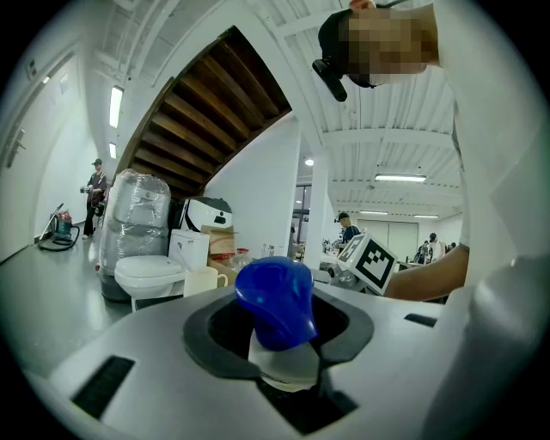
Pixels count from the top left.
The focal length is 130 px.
Work out whether pixel [218, 124] or pixel [168, 244] is the more distant one.
(A) pixel [218, 124]
(B) pixel [168, 244]
(A) pixel [218, 124]
the depth at pixel [174, 149]?
(A) 0.8 meters
(B) 1.4 meters
(B) 1.4 meters
What's the camera's distance to pixel [375, 204]?
(A) 4.3 meters
(B) 19.7 meters
(C) 9.2 meters
(A) 4.3 meters
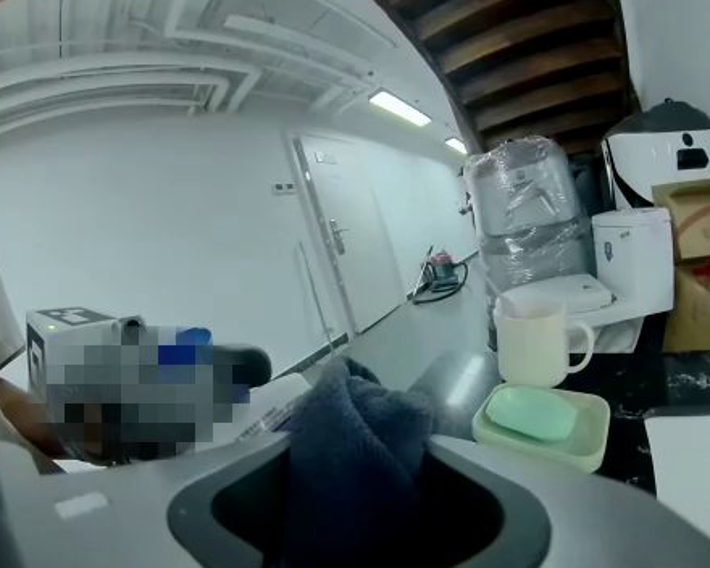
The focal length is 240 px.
Work out whether pixel [547, 286] or pixel [389, 141] is the more distant one.
(A) pixel [547, 286]
(B) pixel [389, 141]
(B) pixel [389, 141]
the depth at pixel [470, 247]?
(A) 4.7 meters
(B) 2.6 meters
(C) 15.1 meters
(D) 8.4 meters
(A) 4.7 meters
What's the camera's distance to pixel [289, 297]?
(A) 1.0 meters
(B) 1.9 meters
(B) 1.9 meters
